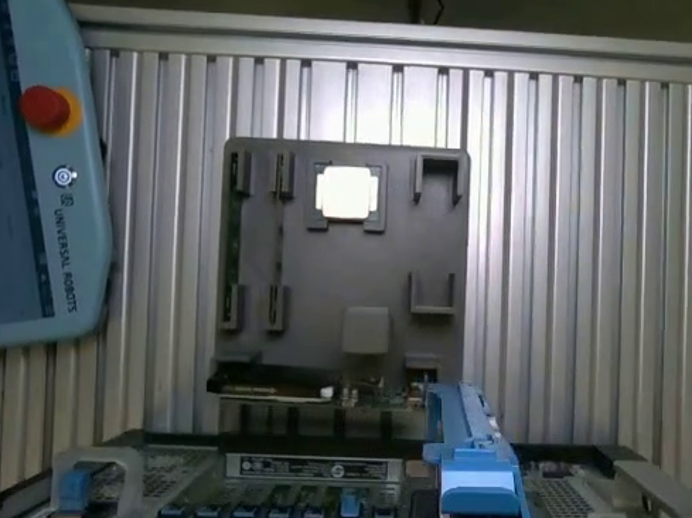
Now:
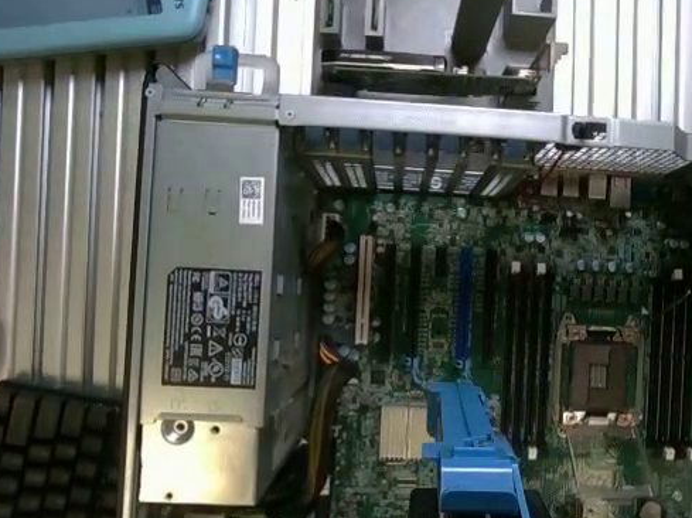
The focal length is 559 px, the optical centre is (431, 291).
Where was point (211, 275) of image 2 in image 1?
out of view
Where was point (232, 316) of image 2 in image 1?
out of view
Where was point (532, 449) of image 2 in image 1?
out of view
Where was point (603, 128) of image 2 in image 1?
out of view
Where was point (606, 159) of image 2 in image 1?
out of view
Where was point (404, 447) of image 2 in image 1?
out of view
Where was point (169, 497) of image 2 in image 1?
out of view
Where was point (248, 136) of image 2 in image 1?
out of view
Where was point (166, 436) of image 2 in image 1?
out of view
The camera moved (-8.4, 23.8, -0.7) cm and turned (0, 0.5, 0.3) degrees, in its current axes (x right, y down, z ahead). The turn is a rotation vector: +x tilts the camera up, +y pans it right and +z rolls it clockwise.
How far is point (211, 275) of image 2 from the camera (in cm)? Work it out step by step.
Match in image 1: out of view, so can't triangulate
Estimated depth ≈ 30.1 cm
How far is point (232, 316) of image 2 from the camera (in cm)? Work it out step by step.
Match in image 1: out of view, so can't triangulate
Estimated depth ≈ 30.2 cm
